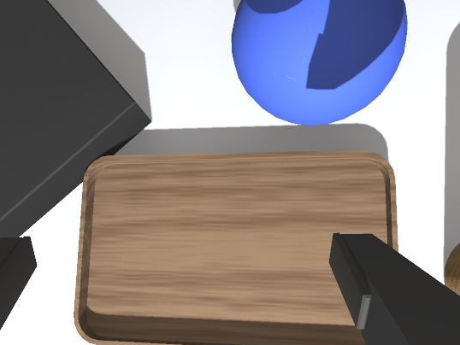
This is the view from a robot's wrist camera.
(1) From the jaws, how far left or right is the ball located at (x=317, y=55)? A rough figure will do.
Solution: Right 4 cm
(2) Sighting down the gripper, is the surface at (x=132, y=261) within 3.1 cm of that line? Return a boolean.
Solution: False
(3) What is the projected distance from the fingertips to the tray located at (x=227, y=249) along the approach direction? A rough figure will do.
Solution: 8 cm
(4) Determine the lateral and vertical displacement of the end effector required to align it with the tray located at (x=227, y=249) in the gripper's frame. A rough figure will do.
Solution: Right 2 cm, down 5 cm
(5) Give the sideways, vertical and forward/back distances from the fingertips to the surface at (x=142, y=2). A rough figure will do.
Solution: Left 3 cm, up 4 cm, forward 16 cm
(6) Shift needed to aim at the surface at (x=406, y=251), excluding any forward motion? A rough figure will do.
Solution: Right 9 cm, down 5 cm
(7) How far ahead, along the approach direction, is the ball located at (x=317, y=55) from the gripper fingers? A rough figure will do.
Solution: 7 cm
